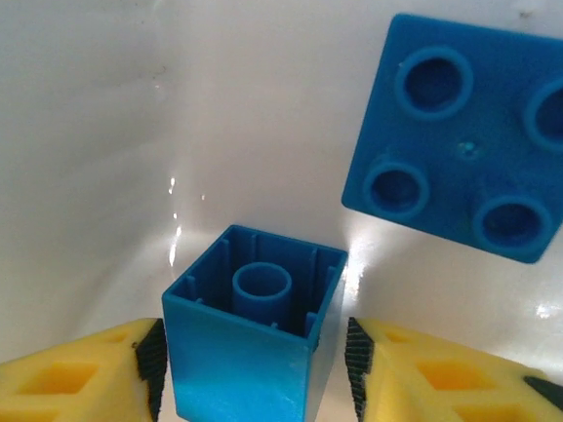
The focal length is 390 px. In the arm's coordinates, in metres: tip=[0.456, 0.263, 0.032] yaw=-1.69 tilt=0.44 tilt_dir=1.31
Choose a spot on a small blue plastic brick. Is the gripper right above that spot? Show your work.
Small blue plastic brick: at (499, 188)
Going straight down, the gripper lands at: (257, 337)
Gap right in the image: about 0.042 m
Gap up in the image: about 0.046 m
Image right, in the arm's axes = (cos(yaw), sin(yaw)) = (cos(-1.69), sin(-1.69)) = (-0.119, -0.993)
Image up, in the arm's axes = (-sin(yaw), cos(yaw)) = (0.993, -0.119)
Move = gap right * image right + gap up * image up = 0.042 * (-0.119, -0.993) + 0.046 * (0.993, -0.119) = (0.041, -0.047) m
Goal = tip + move = (0.456, 0.263) + (0.041, -0.047) = (0.497, 0.216) m
Distance to move = sqrt(0.041^2 + (-0.047)^2) = 0.062 m
Lined up (within 0.02 m)? 0.062 >= 0.02, so no
